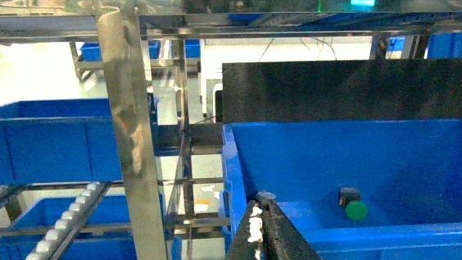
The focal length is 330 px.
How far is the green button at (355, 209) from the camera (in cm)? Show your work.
True size ≈ 3.6 cm
Opposite edges: (347, 206), (366, 215)
Apparent size = √((366 − 347)² + (215 − 206)²) = 21 px
Depth = focal length × true size ÷ apparent size = 330 × 3.6 ÷ 21 = 56.6 cm
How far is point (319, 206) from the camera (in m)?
0.640
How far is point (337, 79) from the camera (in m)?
0.612
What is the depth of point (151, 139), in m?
0.333
